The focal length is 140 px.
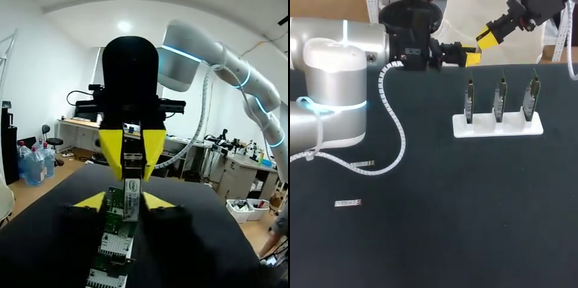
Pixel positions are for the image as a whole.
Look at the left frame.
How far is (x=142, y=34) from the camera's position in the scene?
83.35 inches

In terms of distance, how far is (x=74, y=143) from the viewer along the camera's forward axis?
3.239m

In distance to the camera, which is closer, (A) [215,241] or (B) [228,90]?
(A) [215,241]

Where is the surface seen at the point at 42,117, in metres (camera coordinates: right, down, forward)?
(-1.778, -0.470, 2.039)

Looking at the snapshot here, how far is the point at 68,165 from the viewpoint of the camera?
7.402ft

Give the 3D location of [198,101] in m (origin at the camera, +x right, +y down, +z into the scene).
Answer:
(1.225, -0.912, 2.868)

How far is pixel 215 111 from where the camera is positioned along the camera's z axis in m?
2.867

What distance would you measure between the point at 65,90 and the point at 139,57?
301.7 cm

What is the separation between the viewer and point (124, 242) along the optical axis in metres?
0.195

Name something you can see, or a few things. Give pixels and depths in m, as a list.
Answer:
- small silver module [132, 192]: 0.103 m

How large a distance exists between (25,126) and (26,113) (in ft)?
0.651

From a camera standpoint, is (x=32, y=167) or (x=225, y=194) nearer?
(x=32, y=167)

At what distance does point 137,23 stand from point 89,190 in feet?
8.218

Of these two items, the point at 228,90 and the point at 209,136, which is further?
the point at 228,90

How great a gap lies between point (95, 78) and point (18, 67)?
1.945 m

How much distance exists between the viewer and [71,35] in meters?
2.012

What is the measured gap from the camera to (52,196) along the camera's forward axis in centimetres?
36.6

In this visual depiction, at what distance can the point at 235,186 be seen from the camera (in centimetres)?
161.8
